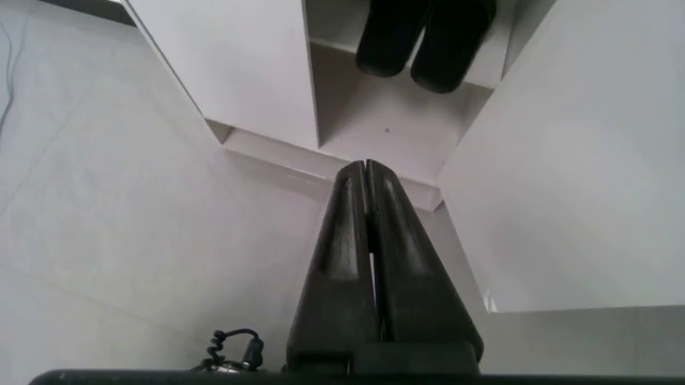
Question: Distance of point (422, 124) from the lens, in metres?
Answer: Close to 0.76 m.

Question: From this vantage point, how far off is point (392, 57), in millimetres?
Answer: Around 532 mm.

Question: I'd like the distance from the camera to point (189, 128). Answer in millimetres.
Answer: Somewhere near 939 mm.

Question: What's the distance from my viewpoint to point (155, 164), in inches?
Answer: Estimated at 36 in.

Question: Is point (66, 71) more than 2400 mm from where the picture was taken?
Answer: No.

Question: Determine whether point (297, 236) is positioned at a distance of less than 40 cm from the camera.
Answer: No.

